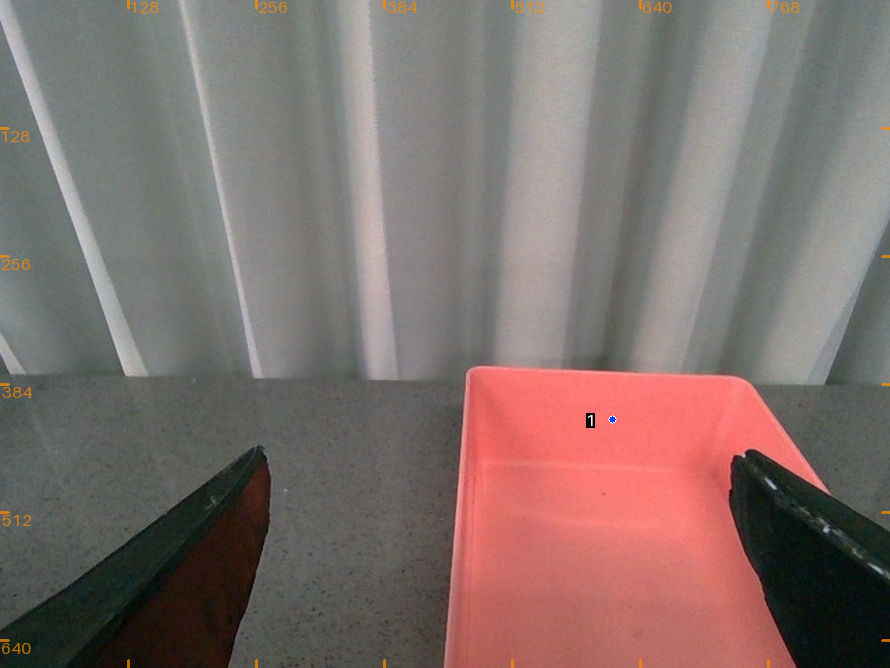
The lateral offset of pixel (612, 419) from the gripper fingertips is 14.1 cm to the right.
